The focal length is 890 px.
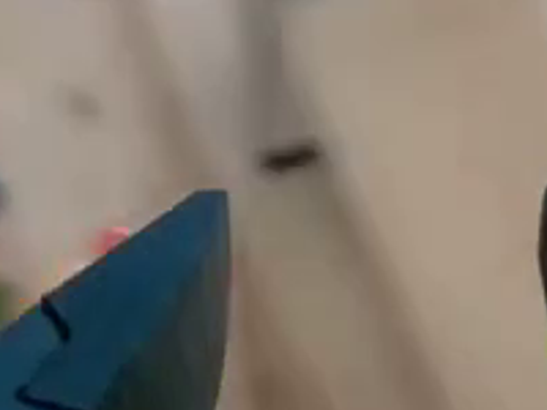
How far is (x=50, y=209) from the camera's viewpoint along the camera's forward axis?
45.8 cm

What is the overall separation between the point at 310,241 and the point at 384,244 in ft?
0.514

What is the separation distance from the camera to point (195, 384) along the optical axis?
92 mm

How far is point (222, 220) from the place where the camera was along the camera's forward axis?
10.3 centimetres

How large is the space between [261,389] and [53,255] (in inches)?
4.75

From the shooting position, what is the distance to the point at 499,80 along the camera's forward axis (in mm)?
316

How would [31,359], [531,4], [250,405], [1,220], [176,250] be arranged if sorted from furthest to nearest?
[1,220]
[250,405]
[531,4]
[176,250]
[31,359]

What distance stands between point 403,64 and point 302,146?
0.154 m

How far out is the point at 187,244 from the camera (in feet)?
0.300

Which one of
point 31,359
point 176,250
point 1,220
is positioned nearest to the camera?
point 31,359

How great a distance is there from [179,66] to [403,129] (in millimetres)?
210

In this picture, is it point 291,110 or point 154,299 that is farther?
point 291,110

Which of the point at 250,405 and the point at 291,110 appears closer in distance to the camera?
the point at 250,405

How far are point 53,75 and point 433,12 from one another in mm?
240

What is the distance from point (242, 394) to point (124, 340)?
35.9 centimetres

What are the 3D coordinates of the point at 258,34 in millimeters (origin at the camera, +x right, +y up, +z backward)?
(-8, 96, -495)

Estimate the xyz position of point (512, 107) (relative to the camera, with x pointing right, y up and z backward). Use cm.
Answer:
(8.5, 3.4, -31.1)

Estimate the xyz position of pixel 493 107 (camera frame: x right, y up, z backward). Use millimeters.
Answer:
(78, 34, -311)

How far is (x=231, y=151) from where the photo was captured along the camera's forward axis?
46.8 centimetres

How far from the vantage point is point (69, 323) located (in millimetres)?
75

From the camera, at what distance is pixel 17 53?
49.3 centimetres

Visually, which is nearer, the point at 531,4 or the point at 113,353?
the point at 113,353

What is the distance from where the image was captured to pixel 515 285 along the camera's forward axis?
0.944 ft
